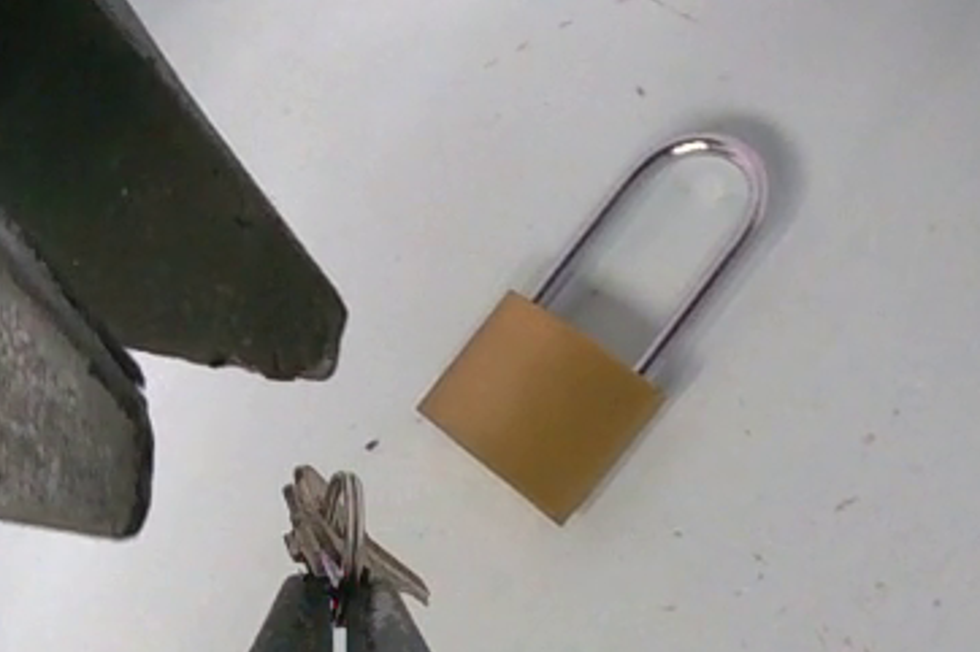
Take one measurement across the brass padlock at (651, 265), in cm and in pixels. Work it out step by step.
Real size: about 11.7 cm
Edge pixels: (490, 466), (749, 143)
Size in pixels = sqrt((749 - 490)^2 + (466 - 143)^2) = 414 px
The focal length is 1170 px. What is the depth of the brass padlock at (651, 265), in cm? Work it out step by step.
Distance = focal length * real size / size in pixels = 1170 * 11.7 / 414 = 33.1 cm
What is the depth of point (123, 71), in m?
0.159
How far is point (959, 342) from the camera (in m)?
0.286
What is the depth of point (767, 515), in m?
0.297
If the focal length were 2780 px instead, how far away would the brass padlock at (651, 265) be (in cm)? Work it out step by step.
Distance = focal length * real size / size in pixels = 2780 * 11.7 / 414 = 78.6 cm
